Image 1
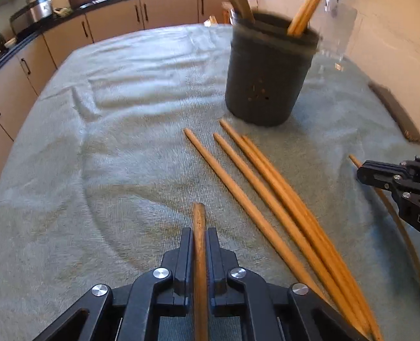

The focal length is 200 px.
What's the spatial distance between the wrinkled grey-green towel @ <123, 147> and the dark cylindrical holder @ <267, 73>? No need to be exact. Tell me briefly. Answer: About 14 centimetres.
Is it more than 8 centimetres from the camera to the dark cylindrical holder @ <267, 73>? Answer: Yes
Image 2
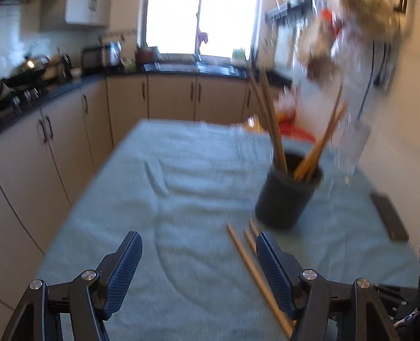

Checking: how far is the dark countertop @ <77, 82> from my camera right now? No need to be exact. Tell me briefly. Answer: Around 97 centimetres.
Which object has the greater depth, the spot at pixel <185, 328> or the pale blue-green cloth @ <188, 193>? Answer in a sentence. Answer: The pale blue-green cloth @ <188, 193> is the farther one.
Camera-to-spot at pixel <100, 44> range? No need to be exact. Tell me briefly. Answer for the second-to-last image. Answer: Around 34 centimetres.
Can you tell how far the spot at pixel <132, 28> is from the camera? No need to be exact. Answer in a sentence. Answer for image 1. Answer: The camera is 101 centimetres from the spot at pixel <132, 28>.
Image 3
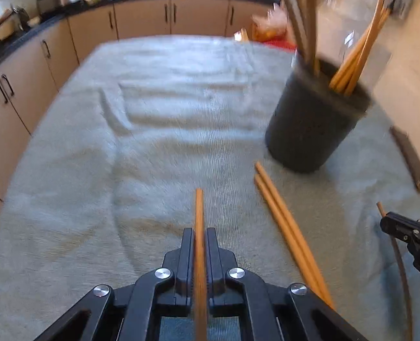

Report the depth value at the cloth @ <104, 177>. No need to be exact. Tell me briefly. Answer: Maybe 16 centimetres.
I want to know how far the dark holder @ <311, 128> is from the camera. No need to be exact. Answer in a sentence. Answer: The depth is 15 centimetres.
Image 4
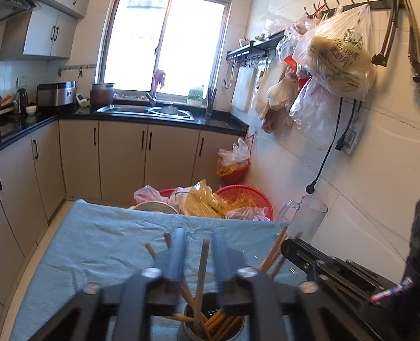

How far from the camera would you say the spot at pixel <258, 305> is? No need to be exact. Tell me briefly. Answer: Maybe 6 centimetres.
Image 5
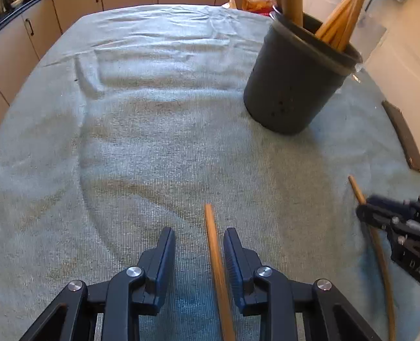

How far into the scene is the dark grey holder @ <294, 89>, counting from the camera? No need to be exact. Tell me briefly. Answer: 13 centimetres from the camera.
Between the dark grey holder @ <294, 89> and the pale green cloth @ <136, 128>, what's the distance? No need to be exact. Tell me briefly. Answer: About 13 centimetres apart.
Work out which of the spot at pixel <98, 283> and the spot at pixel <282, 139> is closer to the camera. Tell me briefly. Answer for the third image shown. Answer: The spot at pixel <98, 283>, it seems.
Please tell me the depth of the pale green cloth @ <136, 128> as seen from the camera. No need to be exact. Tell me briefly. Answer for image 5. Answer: Roughly 16 centimetres from the viewpoint.
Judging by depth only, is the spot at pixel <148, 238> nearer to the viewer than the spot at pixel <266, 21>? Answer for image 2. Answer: Yes
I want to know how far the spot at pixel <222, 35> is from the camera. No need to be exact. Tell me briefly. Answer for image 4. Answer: Looks like 160 centimetres.
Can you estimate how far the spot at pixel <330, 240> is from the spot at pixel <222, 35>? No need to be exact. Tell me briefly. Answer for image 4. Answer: Looks like 188 centimetres.
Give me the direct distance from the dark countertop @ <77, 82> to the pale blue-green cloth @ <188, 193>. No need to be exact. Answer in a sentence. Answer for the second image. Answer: It's about 119 centimetres.
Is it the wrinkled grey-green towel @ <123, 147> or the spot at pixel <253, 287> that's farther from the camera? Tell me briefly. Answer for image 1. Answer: the wrinkled grey-green towel @ <123, 147>
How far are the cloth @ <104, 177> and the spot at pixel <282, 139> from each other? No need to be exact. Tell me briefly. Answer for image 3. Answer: Around 17 centimetres, point to point.
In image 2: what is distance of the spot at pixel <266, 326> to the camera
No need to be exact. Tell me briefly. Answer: 16 centimetres from the camera.
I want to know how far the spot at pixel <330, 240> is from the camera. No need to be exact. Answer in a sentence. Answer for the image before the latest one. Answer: It's about 57 centimetres away.
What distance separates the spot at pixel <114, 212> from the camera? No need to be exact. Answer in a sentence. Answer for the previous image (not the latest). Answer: It's 48 centimetres away.
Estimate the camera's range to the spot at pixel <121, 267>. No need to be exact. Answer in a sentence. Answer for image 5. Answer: The spot at pixel <121, 267> sits about 11 centimetres away.
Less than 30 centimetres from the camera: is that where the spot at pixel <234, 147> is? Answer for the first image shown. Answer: Yes
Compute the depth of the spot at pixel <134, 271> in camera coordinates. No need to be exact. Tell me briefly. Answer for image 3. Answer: Close to 12 centimetres.
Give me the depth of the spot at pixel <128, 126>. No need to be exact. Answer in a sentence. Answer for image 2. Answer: It's about 155 centimetres away.
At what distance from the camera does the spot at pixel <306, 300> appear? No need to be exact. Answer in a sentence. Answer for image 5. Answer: That's 6 centimetres.
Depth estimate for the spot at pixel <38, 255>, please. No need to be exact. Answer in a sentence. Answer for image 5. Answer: The camera is 10 centimetres from the spot at pixel <38, 255>.
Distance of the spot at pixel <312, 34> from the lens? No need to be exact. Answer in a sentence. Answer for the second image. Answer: The depth is 82 centimetres.
